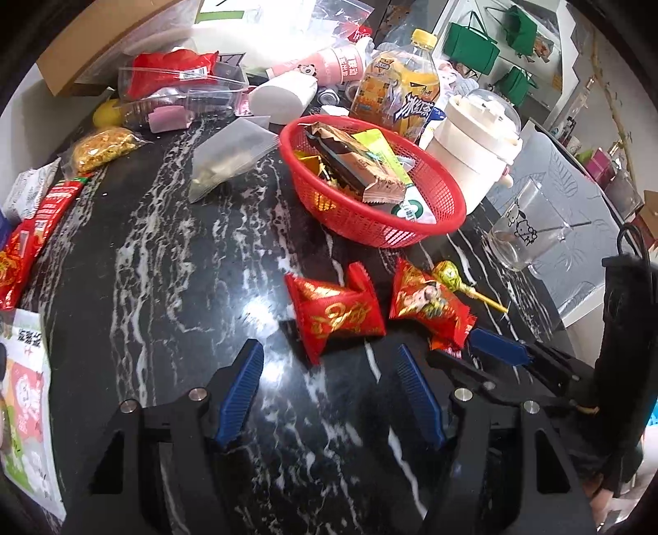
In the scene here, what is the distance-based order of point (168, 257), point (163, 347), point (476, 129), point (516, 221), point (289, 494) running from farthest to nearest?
point (516, 221) → point (476, 129) → point (168, 257) → point (163, 347) → point (289, 494)

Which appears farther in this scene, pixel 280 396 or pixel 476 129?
pixel 476 129

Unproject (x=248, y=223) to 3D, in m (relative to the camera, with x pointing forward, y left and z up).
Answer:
(0.195, 0.064, 0.045)

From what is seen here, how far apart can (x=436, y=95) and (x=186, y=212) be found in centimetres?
31.6

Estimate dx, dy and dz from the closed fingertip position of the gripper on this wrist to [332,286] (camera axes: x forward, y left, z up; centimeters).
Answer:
(1.3, -0.3, 3.0)

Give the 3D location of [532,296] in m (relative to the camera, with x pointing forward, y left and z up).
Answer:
(0.266, -0.284, -0.026)

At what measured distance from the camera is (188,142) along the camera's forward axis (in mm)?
241

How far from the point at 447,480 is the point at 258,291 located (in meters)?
0.15

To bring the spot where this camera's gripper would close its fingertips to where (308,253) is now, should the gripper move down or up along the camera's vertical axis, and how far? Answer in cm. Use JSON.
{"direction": "up", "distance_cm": 5.4}

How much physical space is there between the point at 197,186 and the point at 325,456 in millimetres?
219

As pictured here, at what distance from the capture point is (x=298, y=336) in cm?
15.6

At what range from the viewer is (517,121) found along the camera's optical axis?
18.8 centimetres

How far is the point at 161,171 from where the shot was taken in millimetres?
202

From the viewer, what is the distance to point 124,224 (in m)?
0.16

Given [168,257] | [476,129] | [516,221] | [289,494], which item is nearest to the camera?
[289,494]

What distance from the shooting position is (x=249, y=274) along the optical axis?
0.17 m

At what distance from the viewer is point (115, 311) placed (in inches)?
4.87

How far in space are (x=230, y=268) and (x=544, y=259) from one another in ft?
2.23

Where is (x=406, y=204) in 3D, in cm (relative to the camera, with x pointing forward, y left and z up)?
(21.7, -7.3, 6.8)

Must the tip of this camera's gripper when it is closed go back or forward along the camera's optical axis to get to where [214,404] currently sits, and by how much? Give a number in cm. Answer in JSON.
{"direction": "back", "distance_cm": 6.1}

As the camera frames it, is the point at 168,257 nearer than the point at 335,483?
No

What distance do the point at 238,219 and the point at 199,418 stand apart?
16.5 cm

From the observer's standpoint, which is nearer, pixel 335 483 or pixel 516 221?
pixel 335 483

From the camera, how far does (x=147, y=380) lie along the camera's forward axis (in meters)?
0.11

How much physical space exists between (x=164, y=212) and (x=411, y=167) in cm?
25.0

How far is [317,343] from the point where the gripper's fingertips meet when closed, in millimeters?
6

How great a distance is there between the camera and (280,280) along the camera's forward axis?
0.17 meters
